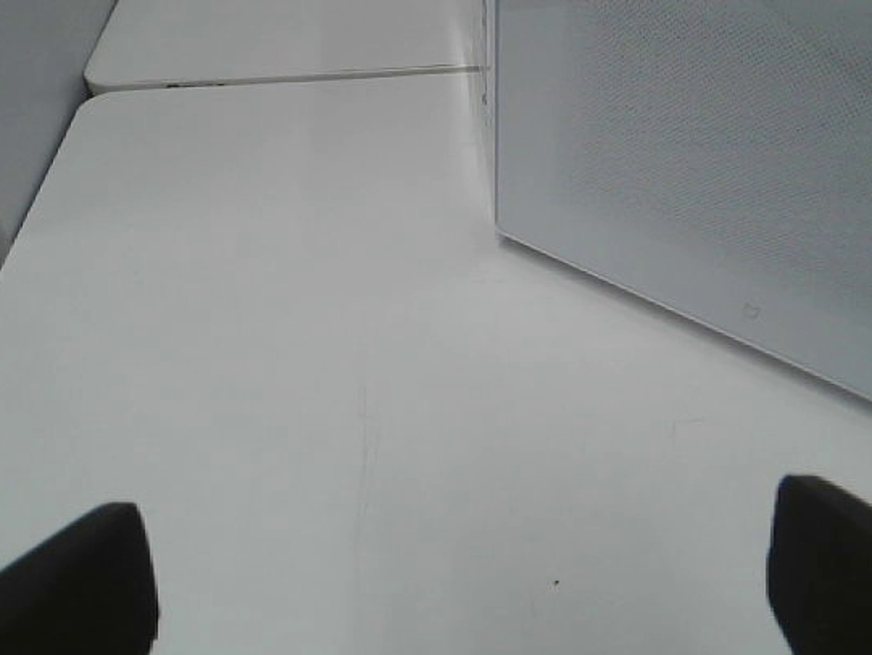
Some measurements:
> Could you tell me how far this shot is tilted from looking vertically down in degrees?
around 44 deg
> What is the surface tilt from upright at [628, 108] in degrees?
around 3 deg
